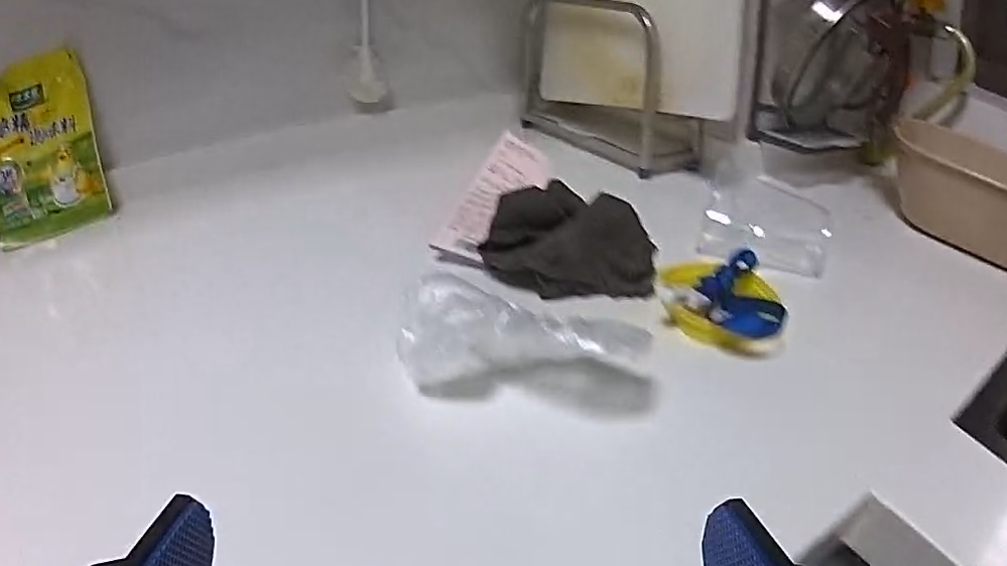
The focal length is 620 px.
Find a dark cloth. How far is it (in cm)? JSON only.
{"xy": [550, 244], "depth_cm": 36.8}
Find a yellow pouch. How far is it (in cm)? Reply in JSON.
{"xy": [35, 126], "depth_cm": 47.0}
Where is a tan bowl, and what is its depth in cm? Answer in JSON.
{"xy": [971, 193], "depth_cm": 40.6}
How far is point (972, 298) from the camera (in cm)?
38.0
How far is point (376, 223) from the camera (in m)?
0.487
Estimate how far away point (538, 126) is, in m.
0.703
